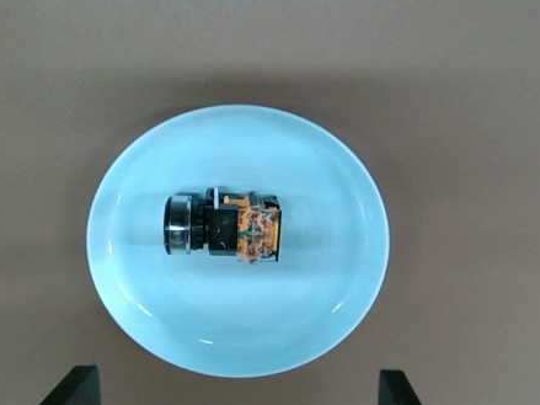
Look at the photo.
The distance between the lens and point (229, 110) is 0.269m.
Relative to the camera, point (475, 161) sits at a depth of 0.299m.
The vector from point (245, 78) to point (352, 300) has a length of 0.158m.
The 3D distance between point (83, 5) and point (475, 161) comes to 0.249m.
